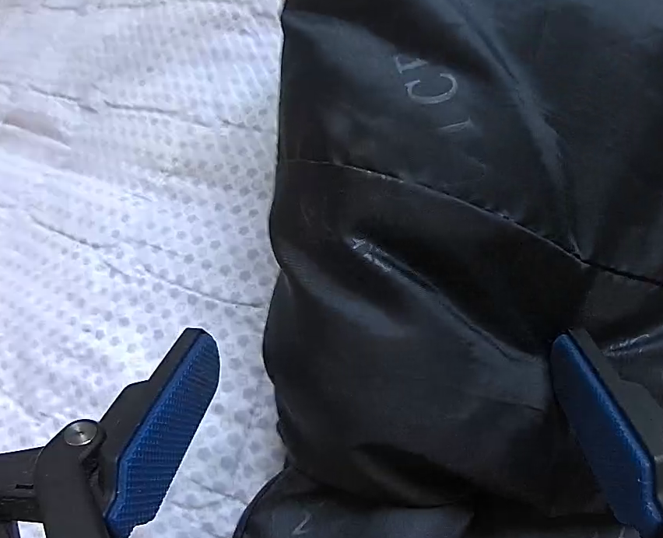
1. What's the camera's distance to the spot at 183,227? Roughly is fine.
17 centimeters.
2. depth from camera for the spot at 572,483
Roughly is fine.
9 centimeters.
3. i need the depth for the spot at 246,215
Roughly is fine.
16 centimeters.
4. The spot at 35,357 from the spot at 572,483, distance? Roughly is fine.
18 centimeters.
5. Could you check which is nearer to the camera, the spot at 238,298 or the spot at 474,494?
The spot at 474,494.
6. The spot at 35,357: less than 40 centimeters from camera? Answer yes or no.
Yes.
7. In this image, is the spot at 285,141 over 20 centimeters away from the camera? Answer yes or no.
No.
